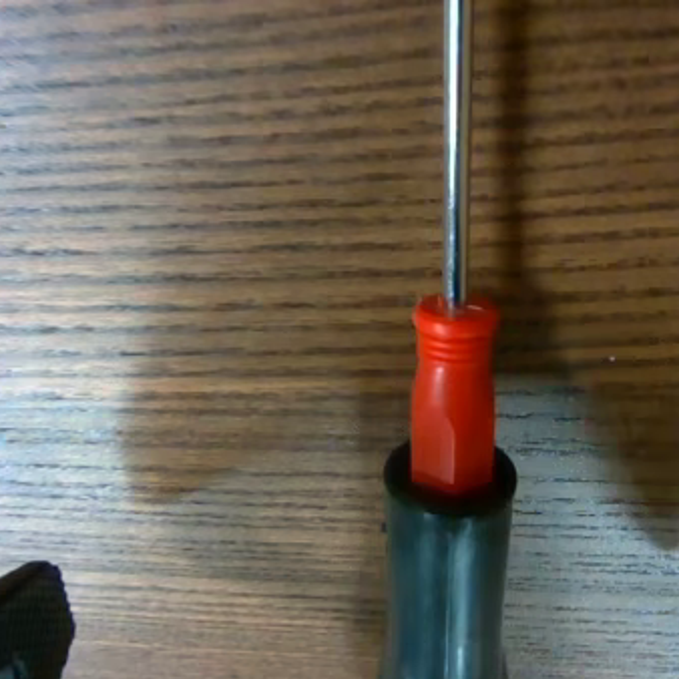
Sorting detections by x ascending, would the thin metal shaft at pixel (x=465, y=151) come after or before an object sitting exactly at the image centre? after
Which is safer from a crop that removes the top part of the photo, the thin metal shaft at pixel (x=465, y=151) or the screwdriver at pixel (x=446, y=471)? the screwdriver
